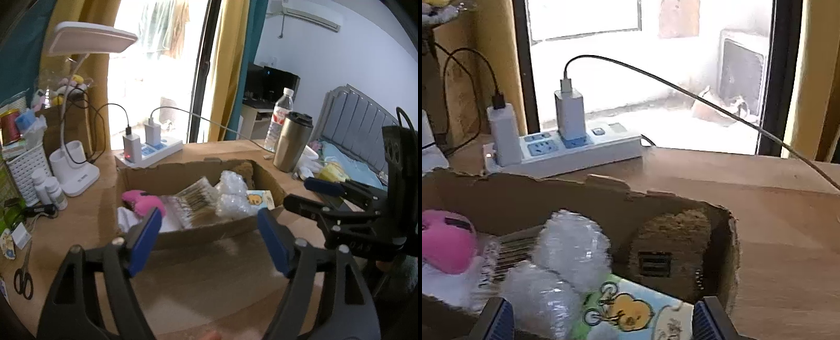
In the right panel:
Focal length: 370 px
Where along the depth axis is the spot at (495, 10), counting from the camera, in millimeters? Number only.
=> 515
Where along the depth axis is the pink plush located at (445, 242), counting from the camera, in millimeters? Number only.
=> 264
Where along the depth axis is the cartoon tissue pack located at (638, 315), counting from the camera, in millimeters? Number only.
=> 197
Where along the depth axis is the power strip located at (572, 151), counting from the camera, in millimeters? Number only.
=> 428
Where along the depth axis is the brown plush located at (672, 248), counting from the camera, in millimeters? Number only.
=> 245
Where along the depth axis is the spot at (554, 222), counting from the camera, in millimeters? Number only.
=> 214
